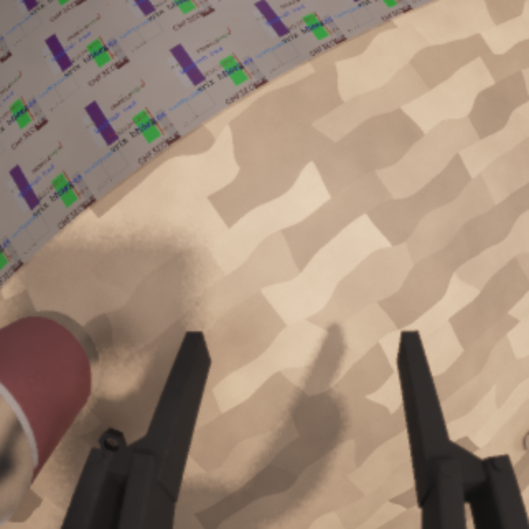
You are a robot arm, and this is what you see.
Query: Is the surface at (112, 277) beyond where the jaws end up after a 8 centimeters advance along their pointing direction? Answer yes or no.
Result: No.
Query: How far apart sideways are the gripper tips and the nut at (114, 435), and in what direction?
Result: 9.7 centimeters to the left.
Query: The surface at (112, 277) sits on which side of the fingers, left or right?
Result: Left.
